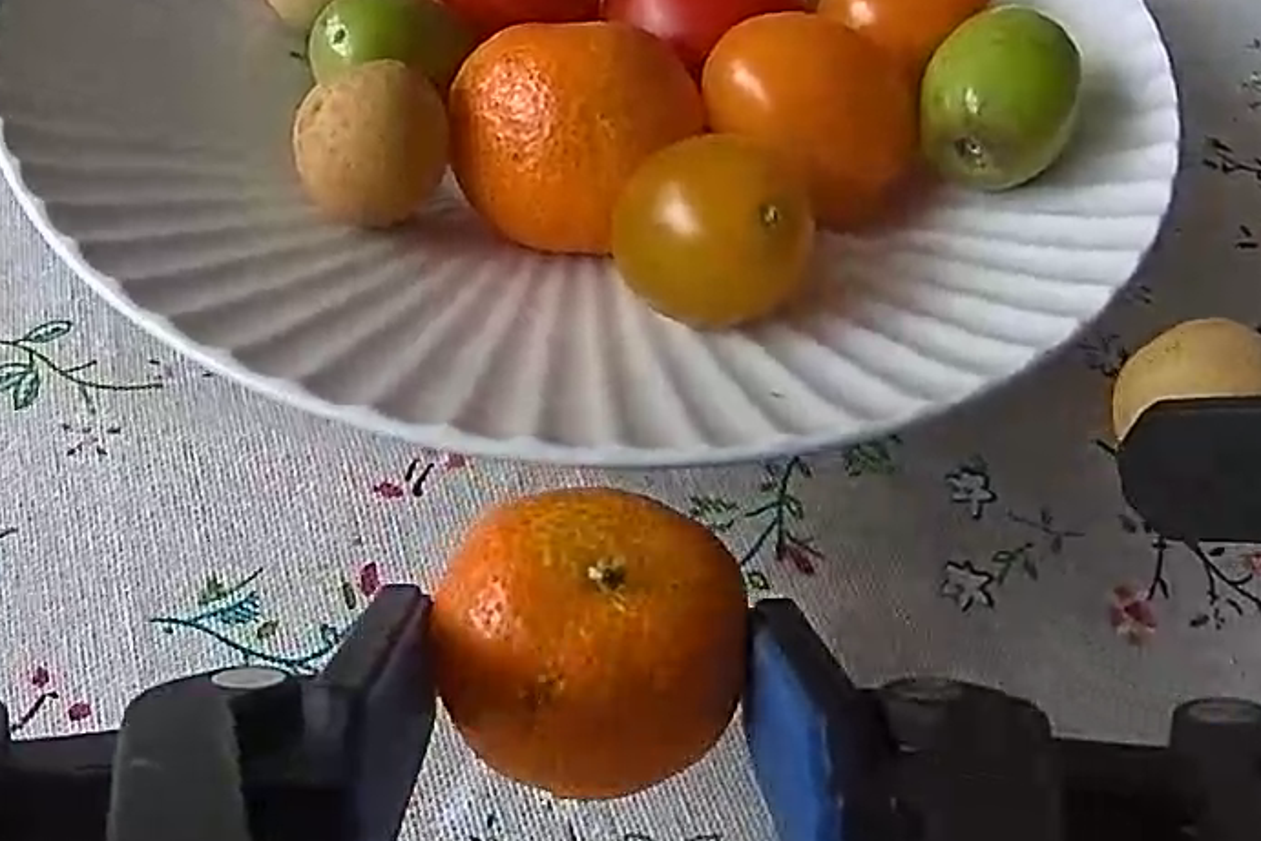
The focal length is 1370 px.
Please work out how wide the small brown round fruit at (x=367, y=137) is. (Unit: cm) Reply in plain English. The small brown round fruit at (x=367, y=137) measures 2.4 cm across.
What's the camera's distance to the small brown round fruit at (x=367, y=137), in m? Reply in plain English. The camera sees the small brown round fruit at (x=367, y=137) at a depth of 0.205 m.
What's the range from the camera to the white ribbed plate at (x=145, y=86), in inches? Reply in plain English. The estimated depth of the white ribbed plate at (x=145, y=86) from the camera is 8.7 in.
